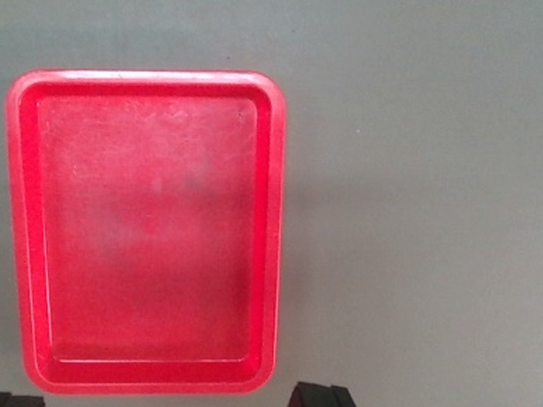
[request] Hey, how wide's the red tray at (146, 174)? No need to be exact. Reply in plain English.
[reply] Around 10 inches across.
[request] Depth reading at the red tray at (146, 174)? No need to be exact. Reply in plain English.
[reply] 22 inches or so.
